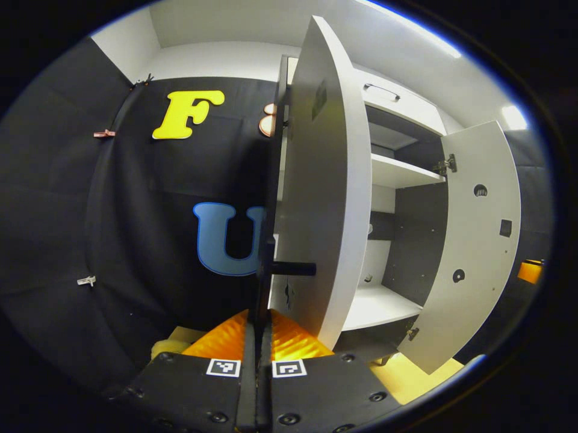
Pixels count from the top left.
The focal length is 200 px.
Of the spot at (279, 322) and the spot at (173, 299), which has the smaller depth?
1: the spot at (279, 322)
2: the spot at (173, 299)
1
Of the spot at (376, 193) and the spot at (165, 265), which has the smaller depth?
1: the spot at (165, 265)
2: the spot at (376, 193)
1
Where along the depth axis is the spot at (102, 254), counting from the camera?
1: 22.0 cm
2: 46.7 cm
2
